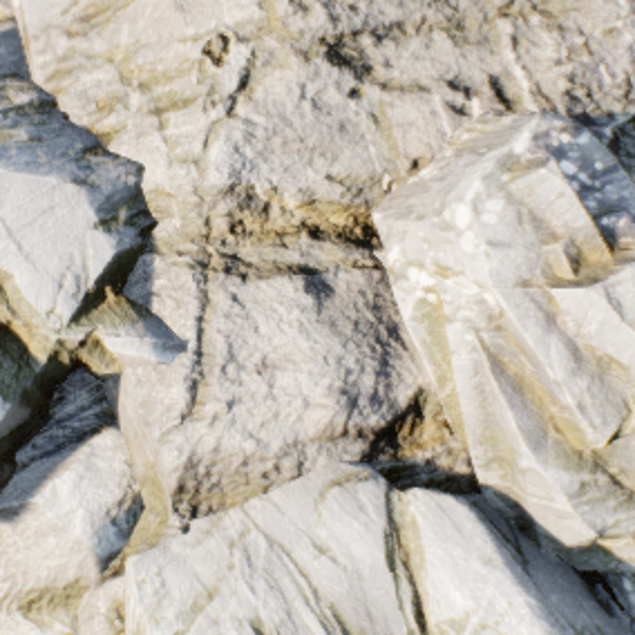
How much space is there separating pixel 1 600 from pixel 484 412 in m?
5.68

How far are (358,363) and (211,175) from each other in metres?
2.71

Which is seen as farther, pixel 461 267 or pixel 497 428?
pixel 497 428

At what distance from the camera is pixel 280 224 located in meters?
8.37

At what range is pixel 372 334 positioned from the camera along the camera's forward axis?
26.8 feet

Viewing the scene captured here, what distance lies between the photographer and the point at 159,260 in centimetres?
817

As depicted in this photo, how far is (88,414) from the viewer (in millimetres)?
8313

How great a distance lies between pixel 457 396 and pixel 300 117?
355cm

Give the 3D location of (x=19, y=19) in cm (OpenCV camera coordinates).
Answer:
(-437, -440, 959)

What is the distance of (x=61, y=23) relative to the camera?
9.14 metres

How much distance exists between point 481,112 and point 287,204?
244 cm

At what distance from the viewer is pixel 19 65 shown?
371 inches

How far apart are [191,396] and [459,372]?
2.78 m

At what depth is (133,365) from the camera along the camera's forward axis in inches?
314

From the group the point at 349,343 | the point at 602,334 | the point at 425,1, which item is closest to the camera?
the point at 602,334

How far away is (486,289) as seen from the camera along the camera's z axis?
703cm

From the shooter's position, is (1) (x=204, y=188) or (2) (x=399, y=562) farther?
(1) (x=204, y=188)

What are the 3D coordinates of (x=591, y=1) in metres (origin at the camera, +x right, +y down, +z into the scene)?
(3.07, -3.69, 8.75)

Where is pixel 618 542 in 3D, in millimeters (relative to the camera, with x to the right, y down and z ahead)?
(2780, 2114, 7819)

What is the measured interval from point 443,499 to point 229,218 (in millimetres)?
3761

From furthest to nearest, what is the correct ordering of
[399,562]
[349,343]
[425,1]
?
[425,1]
[349,343]
[399,562]

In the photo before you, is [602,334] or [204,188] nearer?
[602,334]

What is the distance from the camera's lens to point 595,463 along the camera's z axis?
24.7 feet
